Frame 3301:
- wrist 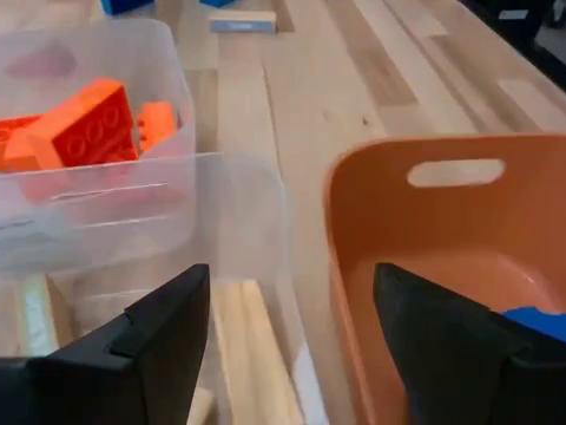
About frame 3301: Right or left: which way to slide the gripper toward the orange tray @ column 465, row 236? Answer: With respect to the fingers, the orange tray @ column 465, row 236 is located on the right.
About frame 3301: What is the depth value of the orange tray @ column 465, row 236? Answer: The camera is separated from the orange tray @ column 465, row 236 by 207 millimeters.
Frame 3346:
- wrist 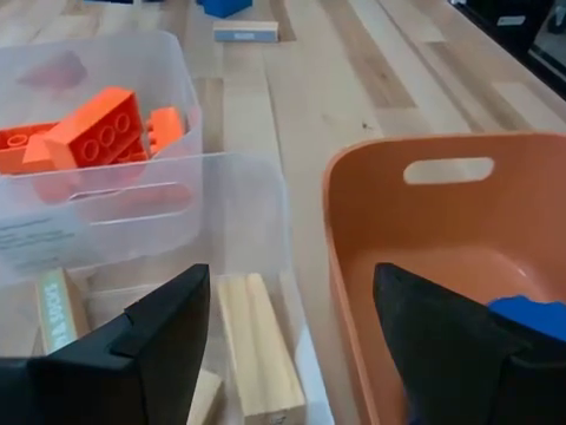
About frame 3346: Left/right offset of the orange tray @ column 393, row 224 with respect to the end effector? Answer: To line the gripper up with the orange tray @ column 393, row 224, it needs to move 65 millimeters to the right.
